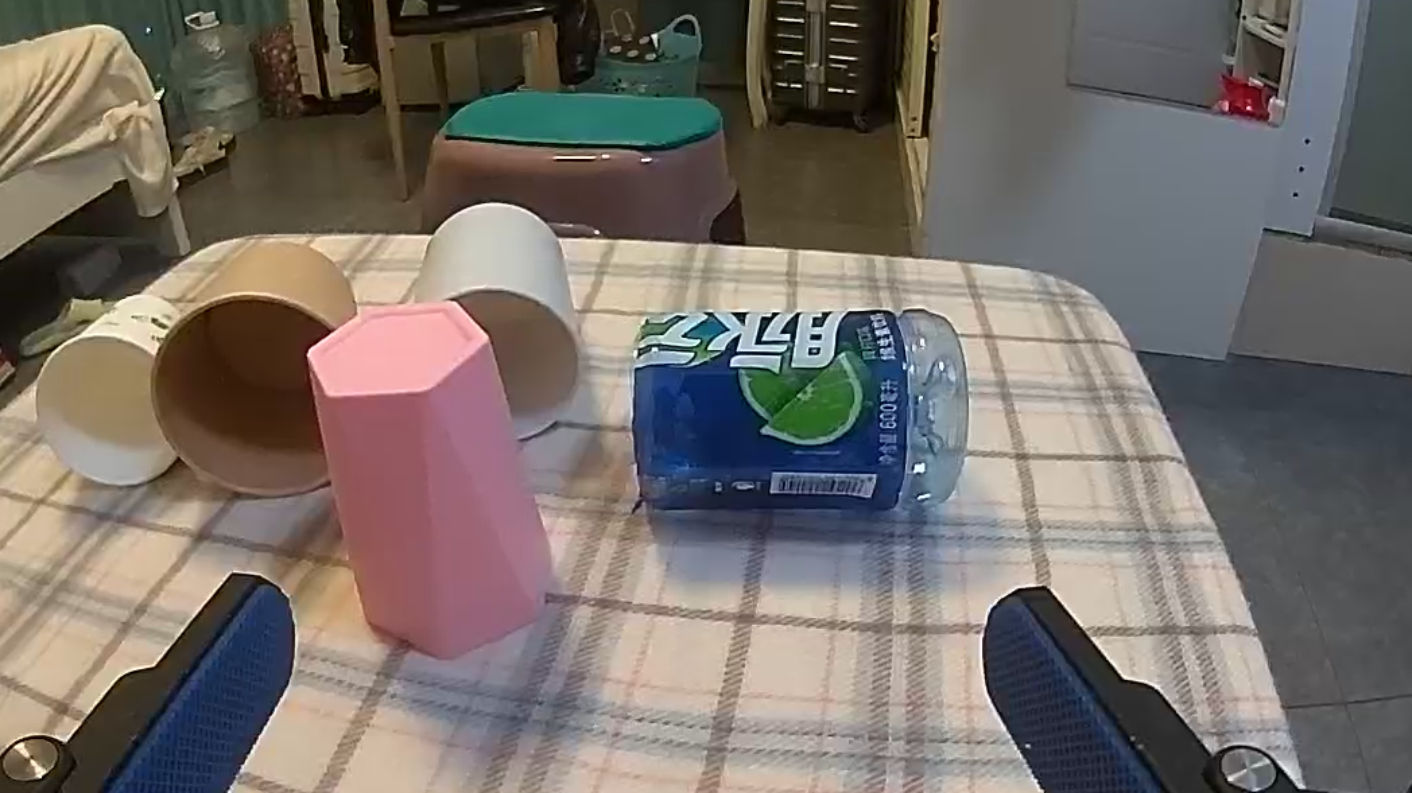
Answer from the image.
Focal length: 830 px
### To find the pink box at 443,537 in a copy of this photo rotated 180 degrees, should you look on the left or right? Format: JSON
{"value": "right"}

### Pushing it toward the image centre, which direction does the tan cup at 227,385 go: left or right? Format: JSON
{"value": "right"}

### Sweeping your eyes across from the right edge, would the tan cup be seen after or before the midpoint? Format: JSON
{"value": "after"}

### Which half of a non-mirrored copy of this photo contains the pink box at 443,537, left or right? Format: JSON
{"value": "left"}

